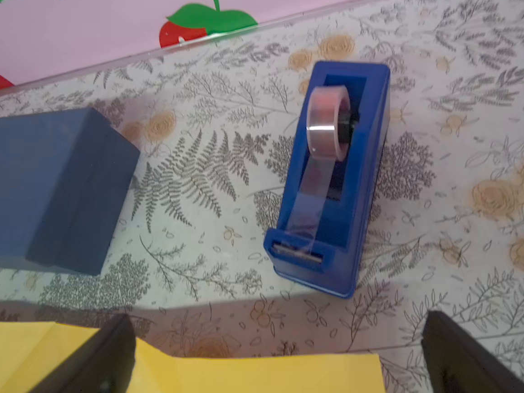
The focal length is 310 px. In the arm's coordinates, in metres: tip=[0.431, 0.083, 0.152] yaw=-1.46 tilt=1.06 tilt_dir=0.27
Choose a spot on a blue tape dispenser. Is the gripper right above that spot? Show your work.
Blue tape dispenser: at (314, 244)
Where the gripper would land: (335, 353)
Gap right in the image ≈ 0.000 m
Gap up in the image ≈ 0.048 m
Image right, in the arm's axes = (cos(yaw), sin(yaw)) = (cos(-1.46), sin(-1.46)) = (0.111, -0.994)
Image up, in the arm's axes = (-sin(yaw), cos(yaw)) = (0.994, 0.111)
Move = gap right × image right + gap up × image up = 0.000 × (0.111, -0.994) + 0.048 × (0.994, 0.111) = (0.048, 0.005) m
New position = tip + move = (0.431, 0.083) + (0.048, 0.005) = (0.479, 0.088) m
Distance to move = √(0.048² + 0.005²) = 0.048 m
Lined up (within 0.02 m)? 0.048 ≥ 0.02, so no
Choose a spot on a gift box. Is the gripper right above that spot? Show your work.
Gift box: at (29, 210)
Where the gripper would land: (335, 353)
Gap right in the image ≈ -0.225 m
Gap up in the image ≈ 0.087 m
Image right, in the arm's axes = (cos(yaw), sin(yaw)) = (cos(-1.46), sin(-1.46)) = (0.111, -0.994)
Image up, in the arm's axes = (-sin(yaw), cos(yaw)) = (0.994, 0.111)
Move = gap right × image right + gap up × image up = -0.225 × (0.111, -0.994) + 0.087 × (0.994, 0.111) = (0.062, 0.233) m
New position = tip + move = (0.431, 0.083) + (0.062, 0.233) = (0.493, 0.316) m
Distance to move = √(0.062² + 0.233²) = 0.241 m
Lined up (within 0.02 m)? 0.241 ≥ 0.02, so no
